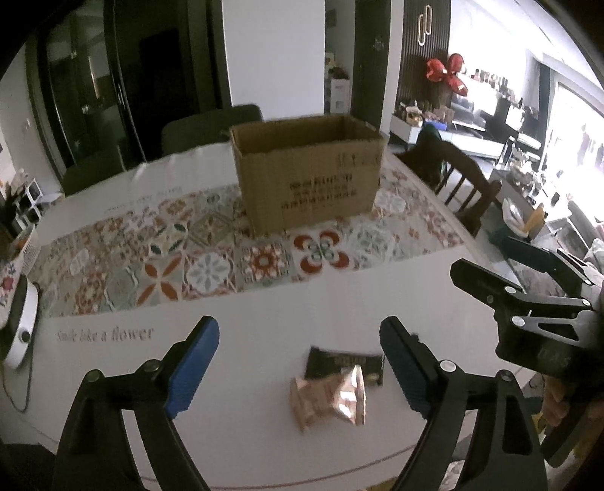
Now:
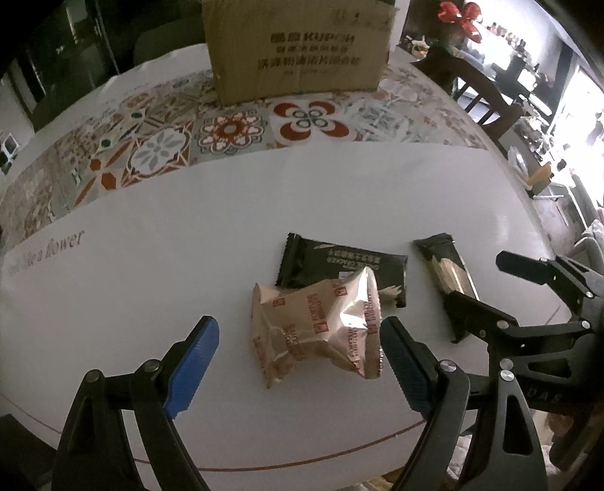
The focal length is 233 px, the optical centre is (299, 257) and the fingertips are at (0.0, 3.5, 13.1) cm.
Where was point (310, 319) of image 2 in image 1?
[325, 395]
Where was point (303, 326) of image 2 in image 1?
[321, 399]
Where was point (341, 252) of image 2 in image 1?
[342, 358]
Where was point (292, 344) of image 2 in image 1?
[316, 409]
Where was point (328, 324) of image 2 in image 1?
[334, 398]
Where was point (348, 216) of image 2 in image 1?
[347, 332]
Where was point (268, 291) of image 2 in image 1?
[301, 381]
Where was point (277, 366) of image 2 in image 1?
[307, 420]
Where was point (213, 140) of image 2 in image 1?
[252, 271]
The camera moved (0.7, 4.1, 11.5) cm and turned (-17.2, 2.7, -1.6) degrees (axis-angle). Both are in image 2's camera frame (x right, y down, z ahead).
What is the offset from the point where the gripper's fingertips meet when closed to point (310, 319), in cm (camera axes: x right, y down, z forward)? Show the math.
In image 1: (325, 395)
Lens distortion: too large to triangulate
Depth by eye ≈ 11.6 cm
Right of the camera = (x - centre x) · depth / focal length = (310 - 299) · 11.6 / 233 = 0.5 cm
Down from the camera = (y - centre y) · depth / focal length = (319 - 257) · 11.6 / 233 = 3.1 cm
From the fingertips = (right, down, depth) - fingertips = (0.5, 3.1, 11.6) - (0.0, 3.5, 13.1) = (0.5, -0.4, -1.5) cm
Would the fingertips close on that exact spot? yes
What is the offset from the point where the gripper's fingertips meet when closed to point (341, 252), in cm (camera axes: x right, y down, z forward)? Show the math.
In image 1: (342, 358)
Lens distortion: too large to triangulate
Depth by eye ≈ 15.7 cm
Right of the camera = (x - centre x) · depth / focal length = (341 - 299) · 15.7 / 233 = 2.8 cm
Down from the camera = (y - centre y) · depth / focal length = (252 - 257) · 15.7 / 233 = -0.3 cm
From the fingertips = (right, down, depth) - fingertips = (2.8, -0.3, 15.7) - (0.0, 3.5, 13.1) = (2.8, -3.8, 2.6) cm
Would the fingertips close on that exact spot? no
